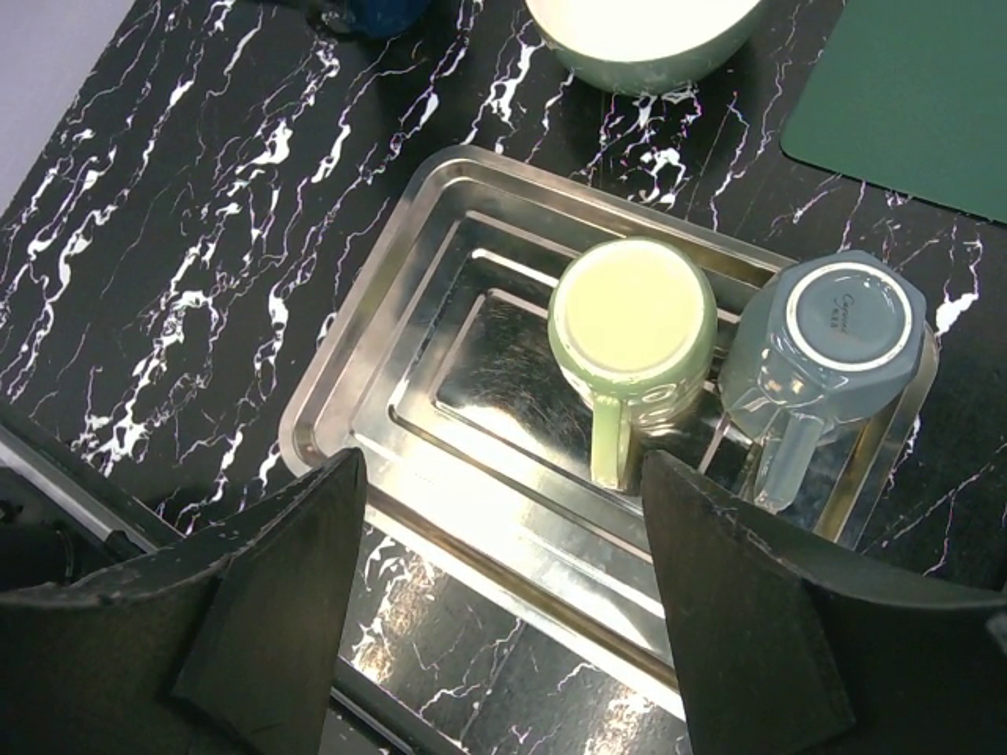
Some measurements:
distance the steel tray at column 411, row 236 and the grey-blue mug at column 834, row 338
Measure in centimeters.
approx 28.8cm
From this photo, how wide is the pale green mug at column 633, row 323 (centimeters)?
Just about 7.4cm.
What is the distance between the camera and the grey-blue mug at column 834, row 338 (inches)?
9.8in.
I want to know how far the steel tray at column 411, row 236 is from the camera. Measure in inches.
I'd say 17.2in.
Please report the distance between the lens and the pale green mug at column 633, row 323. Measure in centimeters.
About 29.3cm from the camera.
